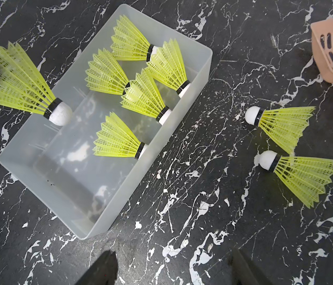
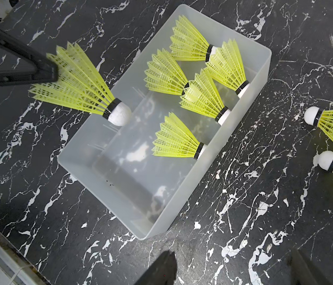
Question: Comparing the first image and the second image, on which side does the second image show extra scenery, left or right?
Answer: left

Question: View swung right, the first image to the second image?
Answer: no

